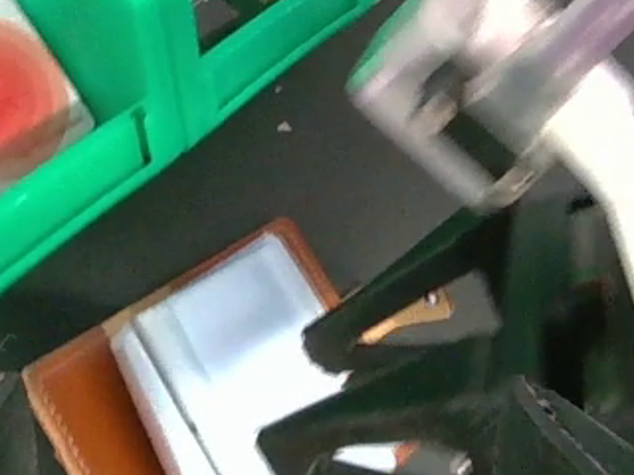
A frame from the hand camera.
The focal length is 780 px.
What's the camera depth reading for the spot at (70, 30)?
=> About 0.243 metres.
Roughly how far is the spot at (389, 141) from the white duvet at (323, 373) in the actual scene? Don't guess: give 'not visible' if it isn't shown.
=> not visible
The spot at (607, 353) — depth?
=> About 0.156 metres.
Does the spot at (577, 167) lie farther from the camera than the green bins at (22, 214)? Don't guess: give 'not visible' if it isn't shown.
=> Nope.
